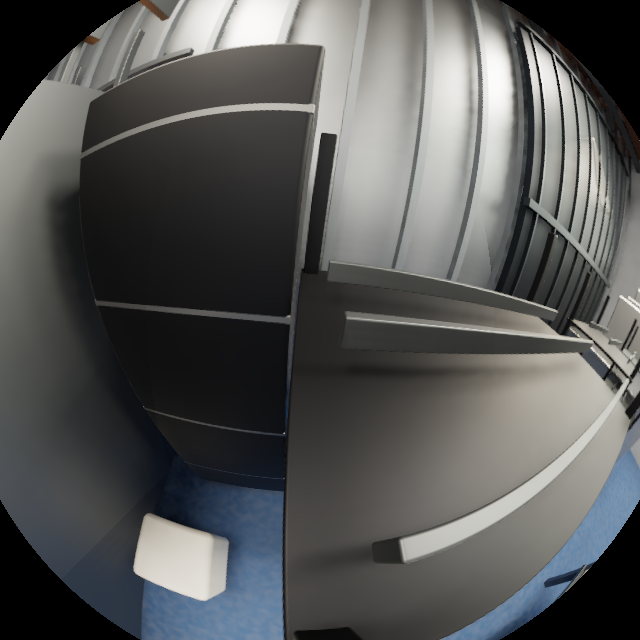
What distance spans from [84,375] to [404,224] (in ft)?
5.267

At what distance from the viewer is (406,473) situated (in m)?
0.121

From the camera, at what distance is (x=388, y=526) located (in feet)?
0.287

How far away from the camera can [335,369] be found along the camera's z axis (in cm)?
21.0

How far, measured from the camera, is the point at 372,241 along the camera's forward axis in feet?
4.047

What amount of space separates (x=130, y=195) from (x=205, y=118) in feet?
0.610

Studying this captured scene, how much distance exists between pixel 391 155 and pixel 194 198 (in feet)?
3.859

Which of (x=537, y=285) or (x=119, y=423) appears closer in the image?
(x=537, y=285)

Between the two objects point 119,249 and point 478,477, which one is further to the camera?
point 119,249

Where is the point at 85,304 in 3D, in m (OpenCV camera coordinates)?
(-0.757, -0.050, 0.423)

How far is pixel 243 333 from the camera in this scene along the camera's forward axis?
397 millimetres

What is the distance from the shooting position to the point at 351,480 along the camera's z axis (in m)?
0.117

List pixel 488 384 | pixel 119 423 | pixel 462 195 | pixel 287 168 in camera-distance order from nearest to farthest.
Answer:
1. pixel 488 384
2. pixel 287 168
3. pixel 119 423
4. pixel 462 195

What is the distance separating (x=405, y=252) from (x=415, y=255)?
15.1 centimetres

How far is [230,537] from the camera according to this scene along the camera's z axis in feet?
2.142

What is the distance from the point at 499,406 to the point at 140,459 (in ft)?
4.170

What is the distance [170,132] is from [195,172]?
0.097 meters

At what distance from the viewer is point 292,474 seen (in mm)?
117

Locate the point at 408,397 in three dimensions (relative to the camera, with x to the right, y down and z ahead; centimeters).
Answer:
(8.2, 7.2, 18.6)

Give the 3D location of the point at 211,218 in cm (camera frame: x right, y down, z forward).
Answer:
(-16.7, -15.6, 28.7)

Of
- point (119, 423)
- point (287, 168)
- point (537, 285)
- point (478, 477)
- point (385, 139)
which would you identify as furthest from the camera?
point (385, 139)

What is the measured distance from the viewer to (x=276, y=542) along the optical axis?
682mm

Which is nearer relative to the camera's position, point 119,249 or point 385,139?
point 119,249
